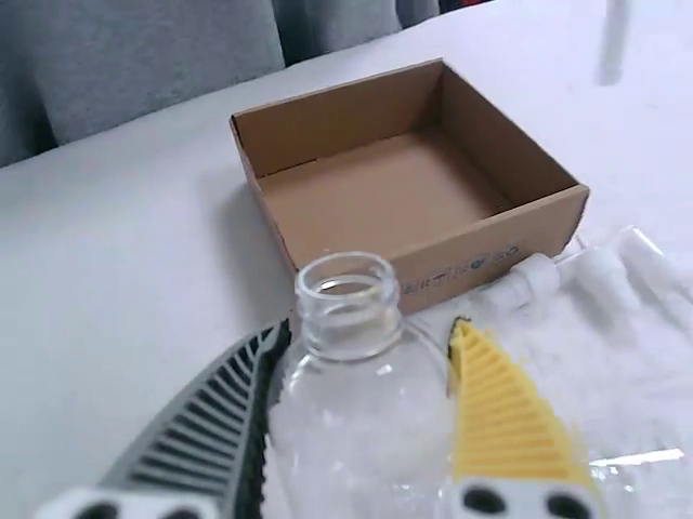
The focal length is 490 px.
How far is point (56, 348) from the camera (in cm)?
28.8
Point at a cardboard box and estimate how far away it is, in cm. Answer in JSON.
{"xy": [475, 254], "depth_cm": 24.9}
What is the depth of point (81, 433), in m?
0.250
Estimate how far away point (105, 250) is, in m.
0.341
